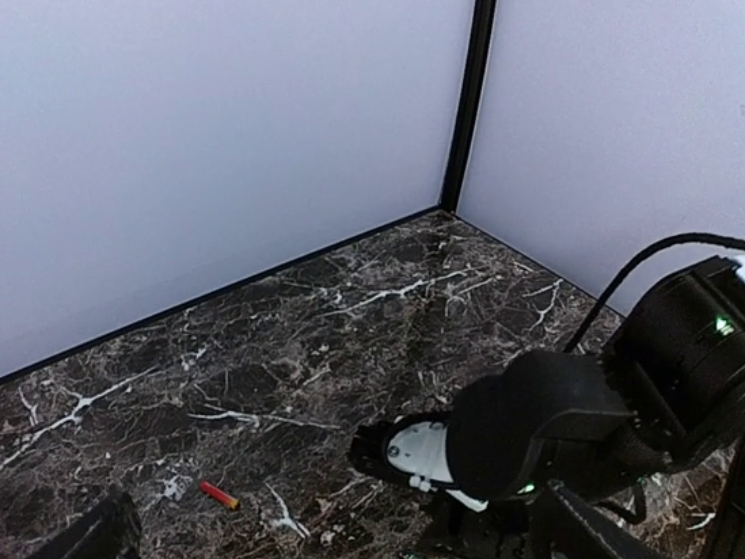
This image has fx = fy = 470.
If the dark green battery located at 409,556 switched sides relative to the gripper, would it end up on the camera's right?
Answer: no
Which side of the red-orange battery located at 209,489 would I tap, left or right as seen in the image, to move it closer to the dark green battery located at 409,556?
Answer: left
